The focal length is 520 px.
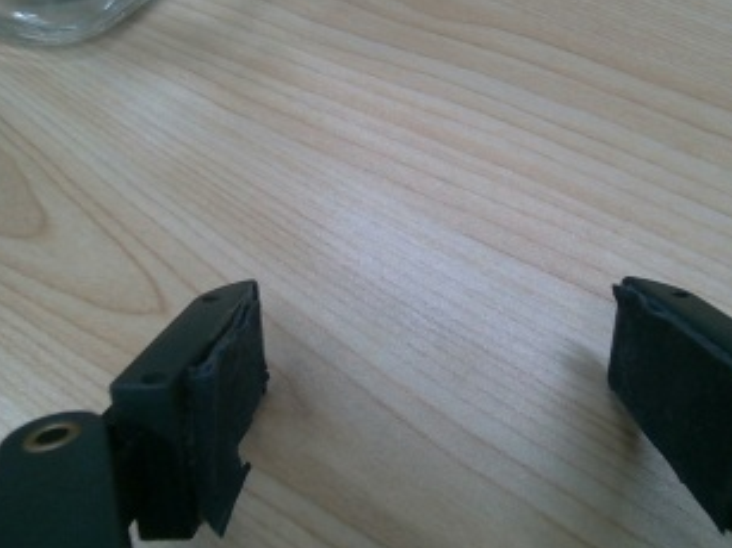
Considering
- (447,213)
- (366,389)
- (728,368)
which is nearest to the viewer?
(728,368)

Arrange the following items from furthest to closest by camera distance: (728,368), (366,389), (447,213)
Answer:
(447,213)
(366,389)
(728,368)

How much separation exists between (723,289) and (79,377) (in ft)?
0.463

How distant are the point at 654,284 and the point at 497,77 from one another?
0.090 m

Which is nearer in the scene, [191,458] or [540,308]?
[191,458]

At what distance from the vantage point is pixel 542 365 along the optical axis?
4.15 inches

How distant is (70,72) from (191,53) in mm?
35

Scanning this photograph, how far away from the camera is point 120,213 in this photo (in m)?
0.130

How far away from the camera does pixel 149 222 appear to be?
0.421ft

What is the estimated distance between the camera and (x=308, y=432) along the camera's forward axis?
0.330ft

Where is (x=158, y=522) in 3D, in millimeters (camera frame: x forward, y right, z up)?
(65, -25, -31)

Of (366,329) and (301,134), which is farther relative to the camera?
(301,134)

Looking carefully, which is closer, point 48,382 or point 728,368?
point 728,368

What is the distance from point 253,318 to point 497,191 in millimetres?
73

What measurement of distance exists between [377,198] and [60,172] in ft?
0.270

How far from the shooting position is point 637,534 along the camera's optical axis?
88mm

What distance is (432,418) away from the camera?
0.101 meters

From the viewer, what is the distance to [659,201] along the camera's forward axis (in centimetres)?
12.6

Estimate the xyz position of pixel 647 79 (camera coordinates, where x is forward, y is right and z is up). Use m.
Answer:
(0.147, 0.083, 0.057)

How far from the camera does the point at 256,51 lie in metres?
0.159

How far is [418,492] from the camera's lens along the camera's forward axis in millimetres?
94

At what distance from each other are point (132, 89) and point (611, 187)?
135 millimetres

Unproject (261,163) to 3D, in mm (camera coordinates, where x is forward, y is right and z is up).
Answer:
(137, -27, 29)
